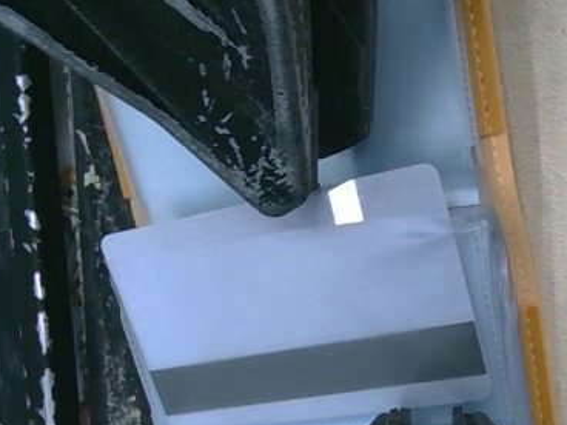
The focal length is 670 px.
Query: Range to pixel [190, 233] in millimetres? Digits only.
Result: 162
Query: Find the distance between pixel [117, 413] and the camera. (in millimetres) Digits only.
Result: 222
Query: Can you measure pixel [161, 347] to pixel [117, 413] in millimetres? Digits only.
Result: 62
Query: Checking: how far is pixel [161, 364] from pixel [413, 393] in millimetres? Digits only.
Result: 65
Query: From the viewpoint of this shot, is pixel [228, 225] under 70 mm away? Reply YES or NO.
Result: NO
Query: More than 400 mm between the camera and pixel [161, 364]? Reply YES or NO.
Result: NO
